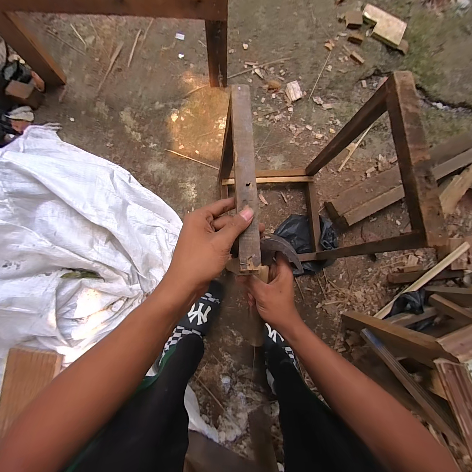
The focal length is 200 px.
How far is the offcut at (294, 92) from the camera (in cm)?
70.6
